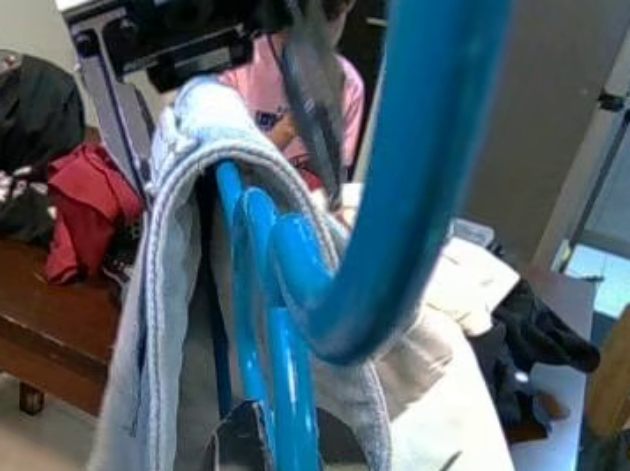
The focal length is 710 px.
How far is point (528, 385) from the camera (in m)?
0.615
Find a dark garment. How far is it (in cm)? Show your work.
Position in the image: (23, 119)
Opposite edges: (17, 67), (17, 168)
Apparent span = 168 - 67 = 101 px
True span ≈ 11.2 cm
Depth = focal length * true span / apparent span = 710 * 11.2 / 101 = 78.7 cm
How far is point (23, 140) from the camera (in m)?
0.812
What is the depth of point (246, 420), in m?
0.089
